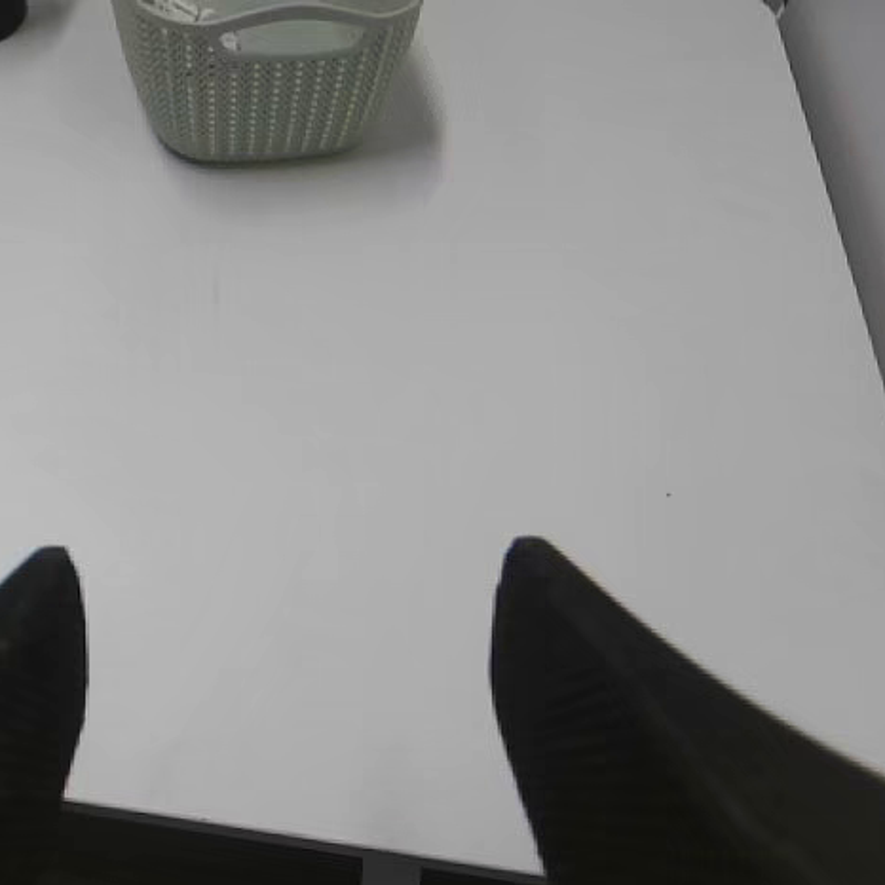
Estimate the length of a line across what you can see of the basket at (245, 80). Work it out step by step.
True size: about 12.8 cm
Edge pixels: (133, 81), (390, 81)
Apparent size = 390 - 133 = 257 px
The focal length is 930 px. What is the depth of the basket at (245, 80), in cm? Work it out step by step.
Distance from the camera = focal length * true size / apparent size = 930 * 12.8 / 257 = 46.3 cm
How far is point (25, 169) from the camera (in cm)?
47.9
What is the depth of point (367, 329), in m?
0.438
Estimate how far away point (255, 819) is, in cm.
31.2
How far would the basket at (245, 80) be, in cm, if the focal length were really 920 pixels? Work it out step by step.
Distance from the camera = focal length * true size / apparent size = 920 * 12.8 / 257 = 45.8 cm
